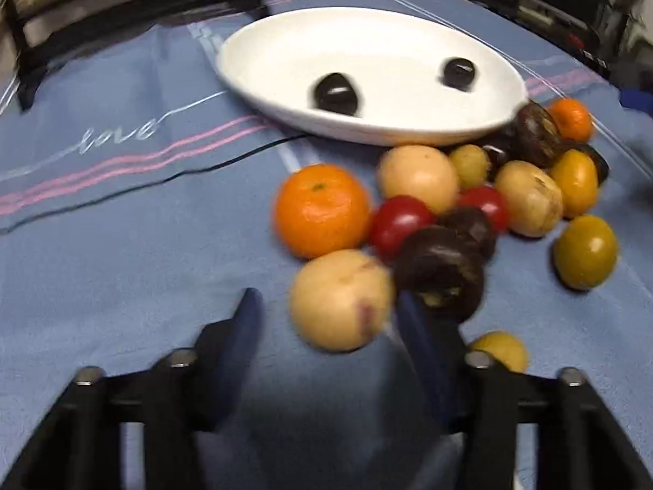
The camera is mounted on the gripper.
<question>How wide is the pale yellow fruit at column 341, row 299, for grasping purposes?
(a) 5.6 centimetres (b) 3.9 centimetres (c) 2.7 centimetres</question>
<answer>b</answer>
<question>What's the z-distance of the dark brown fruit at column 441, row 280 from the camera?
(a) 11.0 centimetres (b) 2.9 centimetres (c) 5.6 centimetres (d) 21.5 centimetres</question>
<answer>a</answer>
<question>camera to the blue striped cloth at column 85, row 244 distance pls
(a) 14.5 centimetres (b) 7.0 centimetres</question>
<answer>a</answer>
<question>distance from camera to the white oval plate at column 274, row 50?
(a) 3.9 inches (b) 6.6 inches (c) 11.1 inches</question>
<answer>c</answer>
